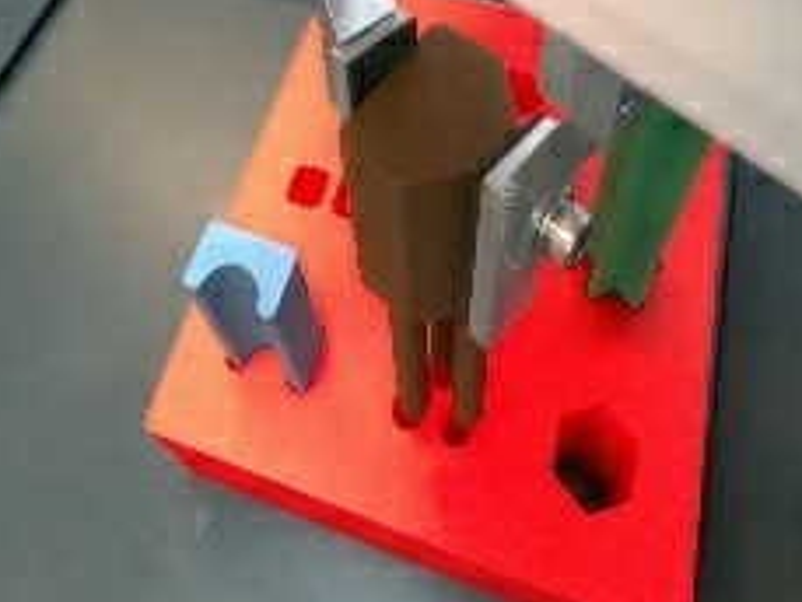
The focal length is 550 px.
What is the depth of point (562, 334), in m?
0.24
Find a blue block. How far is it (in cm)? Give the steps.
Pixel: (250, 288)
Endpoints: (184, 276), (321, 329)
Size in the image = √((321 - 184)² + (329 - 276)²) = 147 px
Actual size ≈ 5.7 cm
Depth = focal length × actual size / size in the image = 550 × 5.7 / 147 = 21.3 cm
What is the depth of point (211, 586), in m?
0.26
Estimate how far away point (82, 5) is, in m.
0.41
